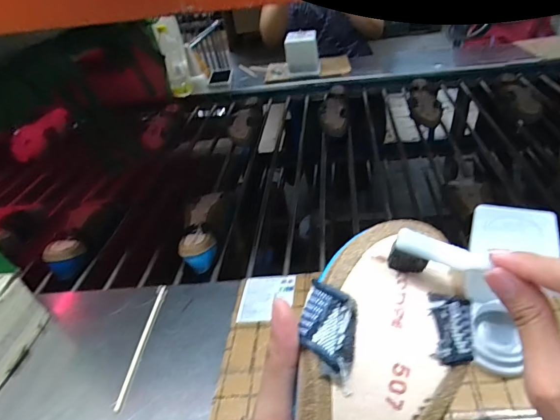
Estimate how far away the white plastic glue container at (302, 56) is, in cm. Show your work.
Edge pixels: (302, 30), (302, 76)
Real span ≈ 15.8 cm
Span in the image = 76 - 30 = 46 px
Focal length ≈ 390 px
Distance = focal length · real span / span in the image = 390 · 15.8 / 46 = 134.0 cm
